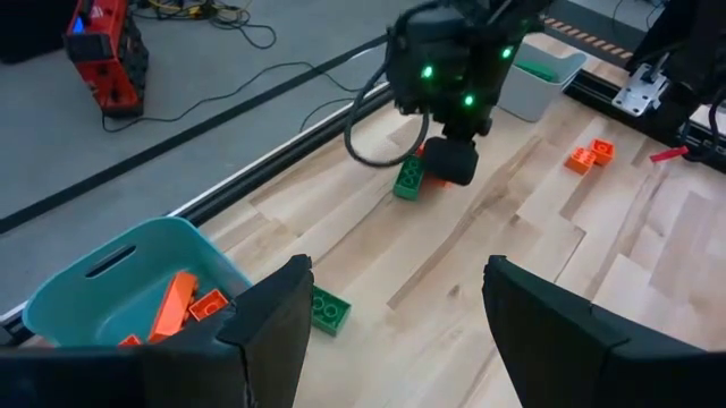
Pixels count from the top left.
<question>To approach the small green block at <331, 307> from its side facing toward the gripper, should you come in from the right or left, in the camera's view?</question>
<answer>Right.</answer>
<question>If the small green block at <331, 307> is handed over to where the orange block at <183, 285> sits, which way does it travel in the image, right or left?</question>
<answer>Left.</answer>
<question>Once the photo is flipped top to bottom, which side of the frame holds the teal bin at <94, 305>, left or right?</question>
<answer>Left.</answer>
